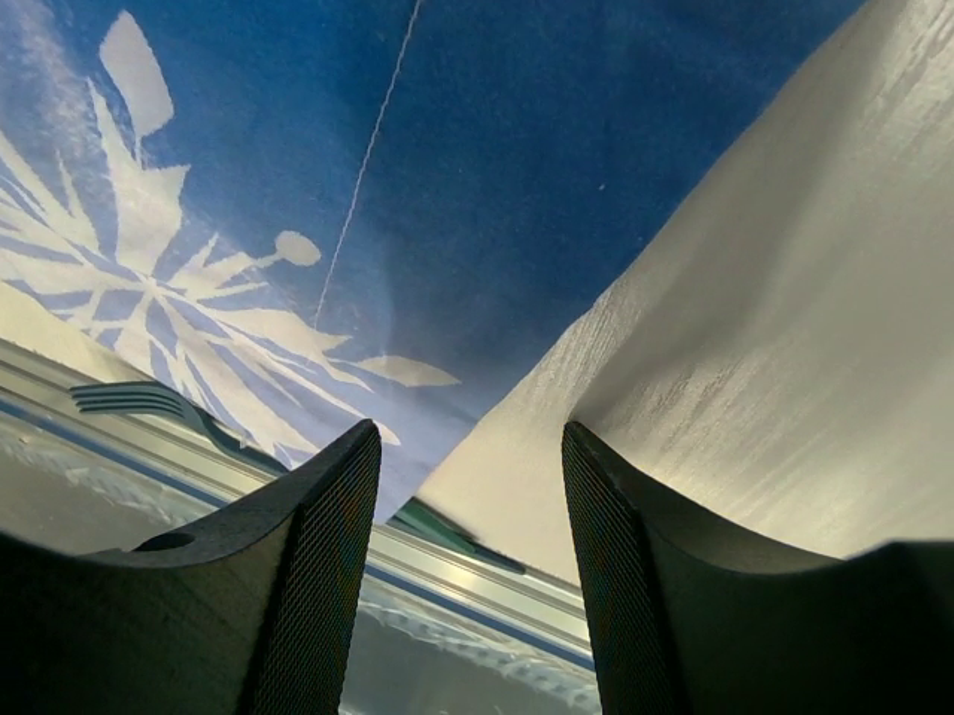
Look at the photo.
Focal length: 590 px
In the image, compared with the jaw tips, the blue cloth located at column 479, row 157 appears higher.
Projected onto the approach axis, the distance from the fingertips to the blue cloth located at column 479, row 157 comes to 0.005 m.
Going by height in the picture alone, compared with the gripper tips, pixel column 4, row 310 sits higher.
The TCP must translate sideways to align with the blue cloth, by 0.003 m to the right.
